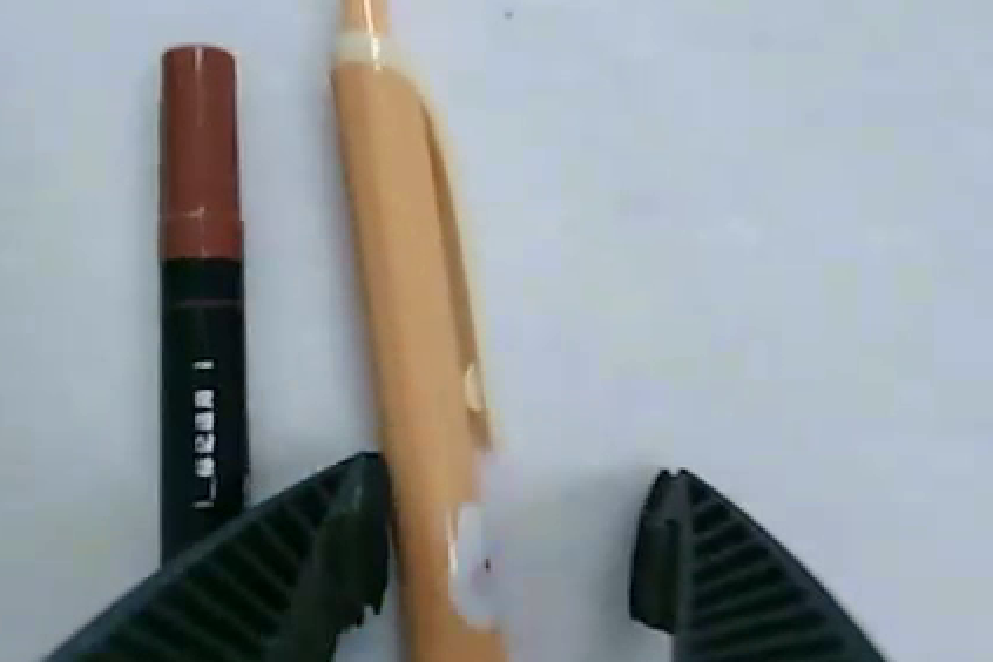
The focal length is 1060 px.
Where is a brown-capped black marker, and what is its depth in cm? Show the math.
Location: (200, 318)
Edges: (161, 302), (243, 302)
Span in the image = 243 − 161 = 82 px
Real span ≈ 1.1 cm
Depth = focal length × real span ÷ span in the image = 1060 × 1.1 ÷ 82 = 14.2 cm
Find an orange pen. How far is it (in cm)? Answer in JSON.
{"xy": [419, 362], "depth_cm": 14.0}
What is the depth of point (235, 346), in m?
0.14
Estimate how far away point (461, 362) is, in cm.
14.5
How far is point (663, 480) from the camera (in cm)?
14.2
